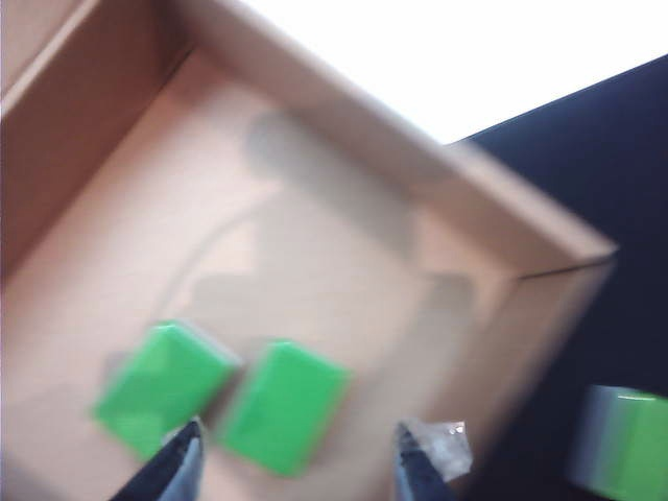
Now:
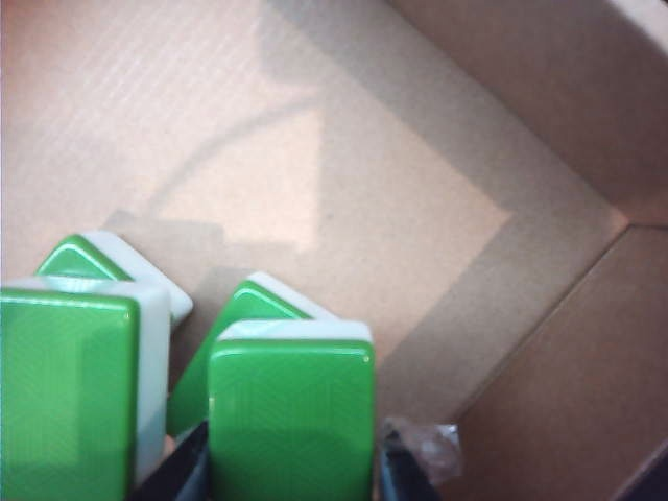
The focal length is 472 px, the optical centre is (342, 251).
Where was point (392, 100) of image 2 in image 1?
[341, 215]
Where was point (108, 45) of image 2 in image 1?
[161, 197]
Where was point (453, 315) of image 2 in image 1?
[396, 343]
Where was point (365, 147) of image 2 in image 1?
[328, 244]
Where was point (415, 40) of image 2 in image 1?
[350, 181]
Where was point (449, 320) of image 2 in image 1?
[394, 347]
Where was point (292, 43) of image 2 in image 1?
[278, 188]
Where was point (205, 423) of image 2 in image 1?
on the gripper
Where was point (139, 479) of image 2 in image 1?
on the gripper
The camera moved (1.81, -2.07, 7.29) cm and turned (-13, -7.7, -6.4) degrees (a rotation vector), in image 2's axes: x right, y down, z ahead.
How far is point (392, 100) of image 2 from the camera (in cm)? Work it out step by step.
Same point in image 1: (341, 215)
Lens distortion: small
With the camera's turn undone = (341, 215) rotated by (13, 7.7, 6.4) degrees = (417, 106)
Disparity in x = 417 - 392 = 25 px
Pixels from centre = 417 - 342 = 75 px
Depth = (focal length × move right - pixels from centre × move ahead) / disparity = (472 × 1.81 - 75 × 7.29) / 25 = (854.32 - 546.75) / 25 = 307.57 / 25 = 12.3 cm
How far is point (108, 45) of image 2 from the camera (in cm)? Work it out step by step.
Same point in image 1: (161, 197)
Lens distortion: small
With the camera's turn undone = (161, 197) rotated by (13, 7.7, 6.4) degrees = (236, 71)
Disparity in x = 236 - 108 = 128 px
Pixels from centre = 236 - 342 = -106 px
Depth = (focal length × move right - pixels from centre × move ahead) / disparity = (472 × 1.81 - (-106) × 7.29) / 128 = (854.32 - (-772.74)) / 128 = 1627.06 / 128 = 12.7 cm
